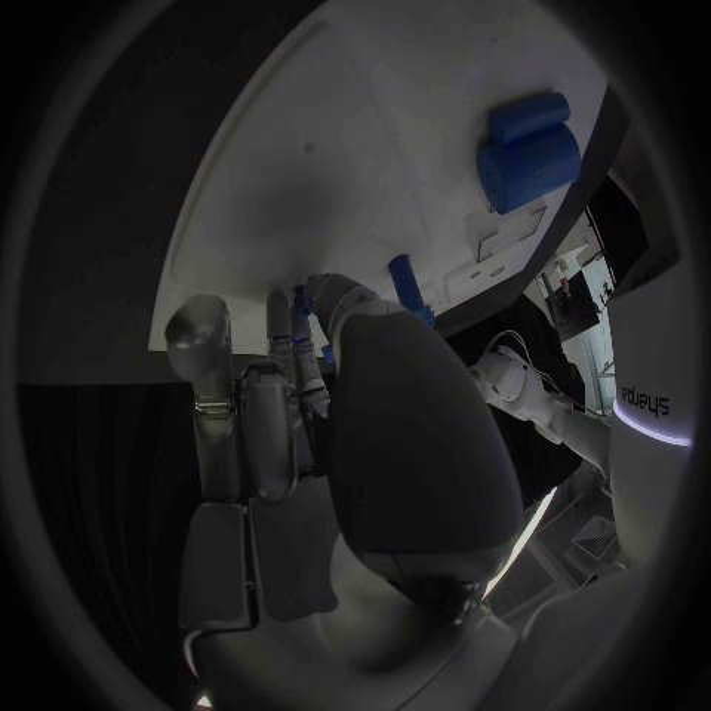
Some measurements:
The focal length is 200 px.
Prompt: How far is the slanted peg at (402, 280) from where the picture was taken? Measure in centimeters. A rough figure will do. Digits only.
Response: 13

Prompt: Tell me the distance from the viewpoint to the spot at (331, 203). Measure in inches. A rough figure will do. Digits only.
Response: 3

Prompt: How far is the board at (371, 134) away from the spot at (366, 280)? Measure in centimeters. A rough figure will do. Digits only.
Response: 10

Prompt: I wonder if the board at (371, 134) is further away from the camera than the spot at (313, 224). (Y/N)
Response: N

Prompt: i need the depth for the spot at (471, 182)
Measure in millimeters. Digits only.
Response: 95

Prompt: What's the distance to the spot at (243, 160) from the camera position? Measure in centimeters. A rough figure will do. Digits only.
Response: 5

